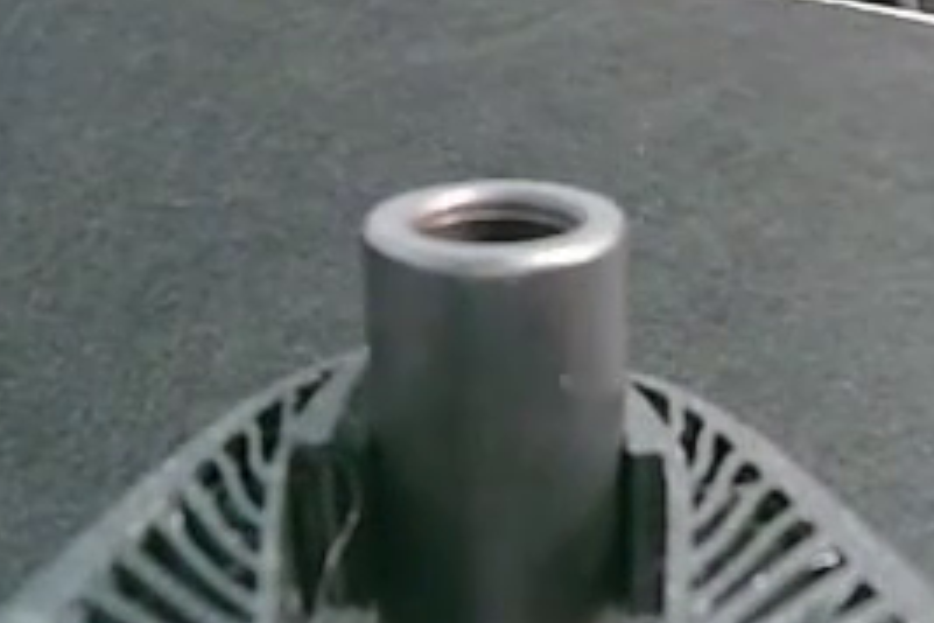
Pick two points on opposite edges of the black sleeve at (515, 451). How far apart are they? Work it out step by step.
True size ≈ 1.9 cm
Edge pixels: (362, 451), (620, 451)
Size in the image = 620 - 362 = 258 px
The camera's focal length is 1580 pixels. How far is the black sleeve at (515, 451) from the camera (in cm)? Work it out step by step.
Depth = focal length · true size / size in the image = 1580 · 1.9 / 258 = 11.6 cm
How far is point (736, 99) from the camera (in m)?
0.36
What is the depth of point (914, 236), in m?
0.33
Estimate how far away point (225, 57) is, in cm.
36.0
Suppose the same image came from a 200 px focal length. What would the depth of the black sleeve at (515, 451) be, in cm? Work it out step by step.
Depth = focal length · true size / size in the image = 200 · 1.9 / 258 = 1.5 cm
